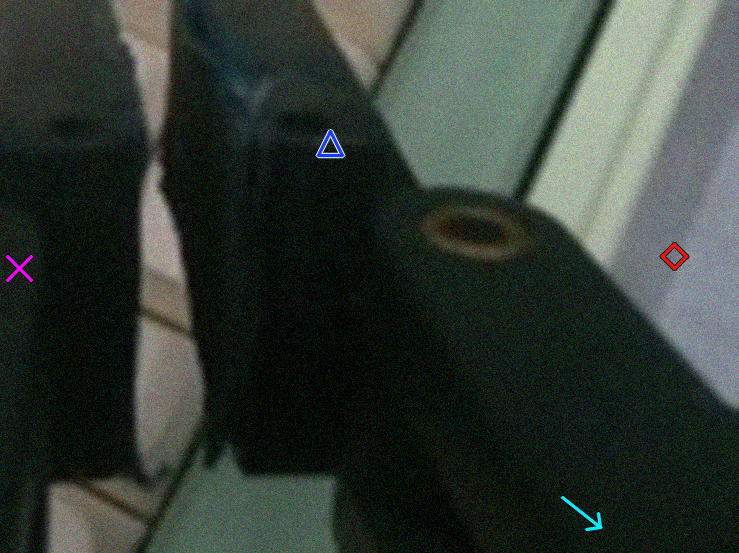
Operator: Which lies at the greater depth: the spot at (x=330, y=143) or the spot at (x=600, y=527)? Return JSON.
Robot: {"estimate": "spot at (x=330, y=143)"}
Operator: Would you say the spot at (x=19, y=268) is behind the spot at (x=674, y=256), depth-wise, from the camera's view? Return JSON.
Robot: {"estimate": false}
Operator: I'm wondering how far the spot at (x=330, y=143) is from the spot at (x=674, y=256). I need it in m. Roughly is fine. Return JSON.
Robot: {"estimate_m": 0.09}
